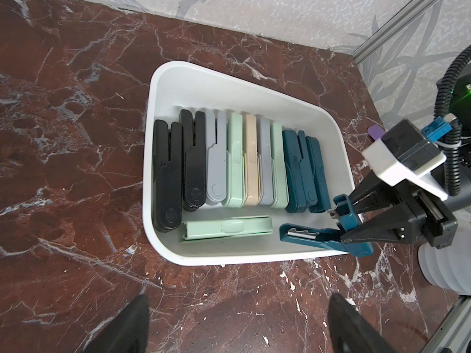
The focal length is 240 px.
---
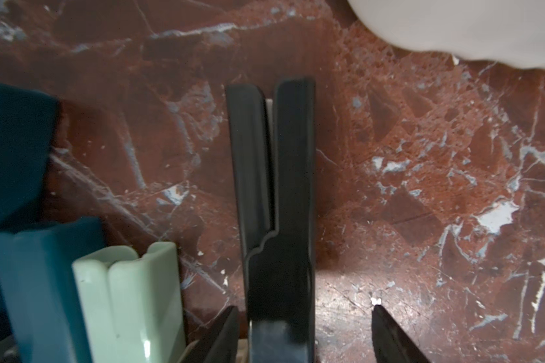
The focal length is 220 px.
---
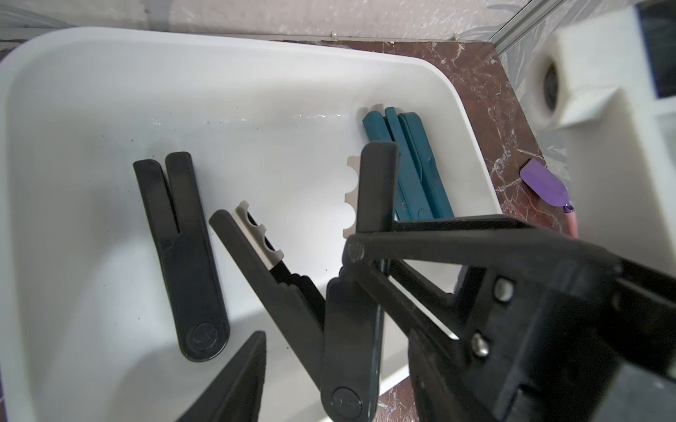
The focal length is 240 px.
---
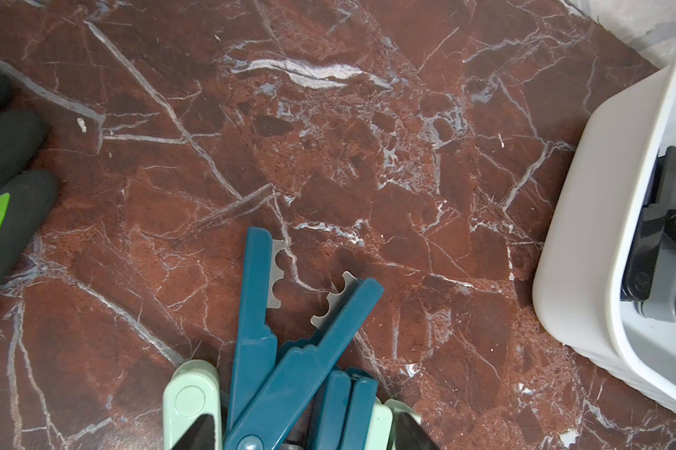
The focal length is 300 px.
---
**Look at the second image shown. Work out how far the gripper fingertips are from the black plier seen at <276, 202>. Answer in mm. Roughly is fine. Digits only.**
49

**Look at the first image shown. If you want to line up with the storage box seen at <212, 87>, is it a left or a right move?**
left

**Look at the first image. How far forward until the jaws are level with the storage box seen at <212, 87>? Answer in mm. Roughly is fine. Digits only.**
317

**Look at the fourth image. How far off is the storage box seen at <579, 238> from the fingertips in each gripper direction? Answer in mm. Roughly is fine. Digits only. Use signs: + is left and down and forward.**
-208, -2, 145

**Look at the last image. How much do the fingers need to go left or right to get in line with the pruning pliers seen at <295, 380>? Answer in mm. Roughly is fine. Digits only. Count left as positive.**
5

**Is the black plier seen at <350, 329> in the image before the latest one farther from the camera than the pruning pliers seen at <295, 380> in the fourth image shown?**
No

